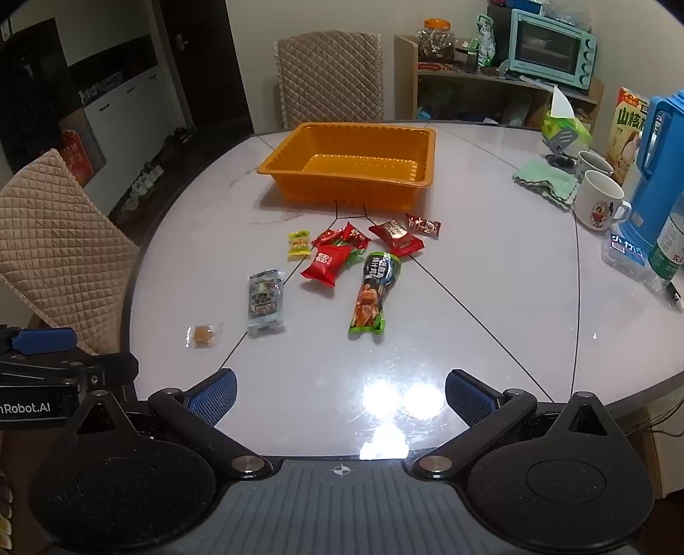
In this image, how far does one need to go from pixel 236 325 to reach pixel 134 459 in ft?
1.132

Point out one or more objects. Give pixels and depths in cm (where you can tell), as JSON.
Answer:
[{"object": "small dark-red candy", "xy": [423, 224], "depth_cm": 44.4}, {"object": "table", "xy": [492, 308], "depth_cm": 36.5}, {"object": "blue jug", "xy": [656, 162]}, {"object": "green cloth", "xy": [545, 182], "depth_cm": 47.8}]

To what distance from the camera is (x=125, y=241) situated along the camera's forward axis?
36.11 inches

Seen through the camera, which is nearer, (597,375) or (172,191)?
(597,375)

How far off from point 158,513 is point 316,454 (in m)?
0.272

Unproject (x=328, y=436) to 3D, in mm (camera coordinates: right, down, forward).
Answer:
(-14, 139, 293)

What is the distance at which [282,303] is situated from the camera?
1.223 feet

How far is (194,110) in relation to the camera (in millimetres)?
2666

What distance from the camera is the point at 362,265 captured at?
0.424m

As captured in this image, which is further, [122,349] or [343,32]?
[343,32]

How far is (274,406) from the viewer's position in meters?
0.316

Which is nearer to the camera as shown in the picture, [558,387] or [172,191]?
[558,387]

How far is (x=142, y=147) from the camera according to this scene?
6.957 feet

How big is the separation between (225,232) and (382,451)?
406mm

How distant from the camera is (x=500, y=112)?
1290 mm

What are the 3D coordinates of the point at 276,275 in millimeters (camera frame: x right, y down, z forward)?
(-82, -25, 394)

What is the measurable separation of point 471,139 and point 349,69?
74.6 centimetres

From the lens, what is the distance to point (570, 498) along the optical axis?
37 millimetres
